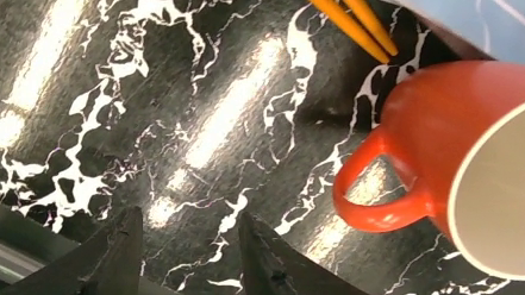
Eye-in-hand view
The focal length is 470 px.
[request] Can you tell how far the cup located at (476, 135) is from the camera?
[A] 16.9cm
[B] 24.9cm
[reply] A
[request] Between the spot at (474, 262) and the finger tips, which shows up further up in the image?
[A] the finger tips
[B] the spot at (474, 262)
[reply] A
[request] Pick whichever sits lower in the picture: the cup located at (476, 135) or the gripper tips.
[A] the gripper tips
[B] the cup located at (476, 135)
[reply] A
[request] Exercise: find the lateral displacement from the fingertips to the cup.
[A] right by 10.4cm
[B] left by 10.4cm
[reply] A
